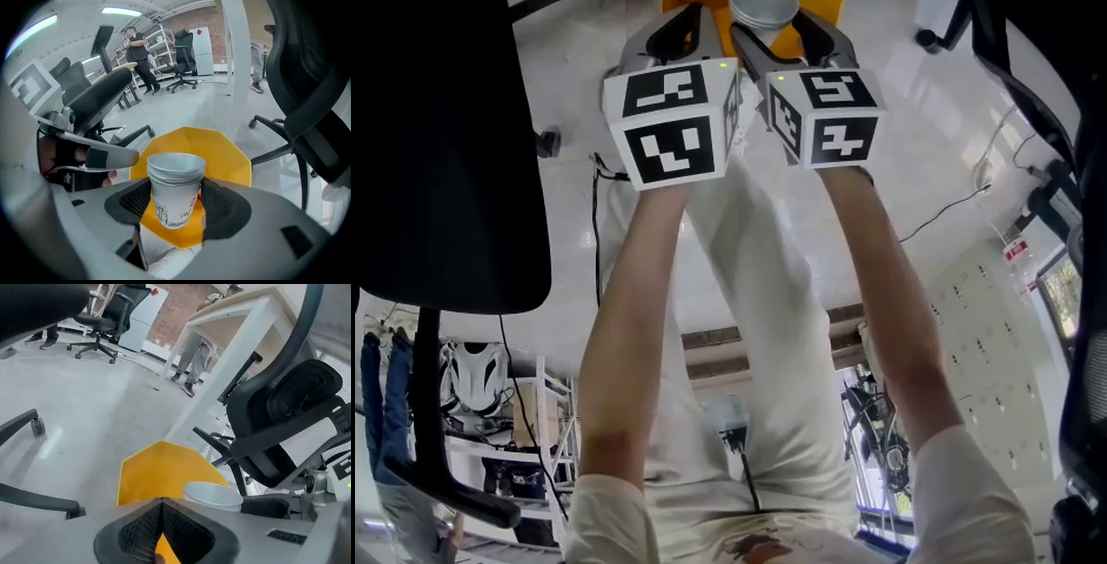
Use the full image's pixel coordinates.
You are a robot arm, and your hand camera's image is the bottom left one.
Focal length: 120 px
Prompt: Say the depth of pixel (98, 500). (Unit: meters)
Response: 0.282 meters

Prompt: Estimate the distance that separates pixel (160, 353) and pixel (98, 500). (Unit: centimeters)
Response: 361.0 centimeters

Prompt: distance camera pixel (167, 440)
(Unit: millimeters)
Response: 498 millimeters

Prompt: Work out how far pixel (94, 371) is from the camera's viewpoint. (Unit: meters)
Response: 0.898 meters

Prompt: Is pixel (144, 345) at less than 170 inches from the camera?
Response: Yes

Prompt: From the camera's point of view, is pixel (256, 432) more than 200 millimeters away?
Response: Yes

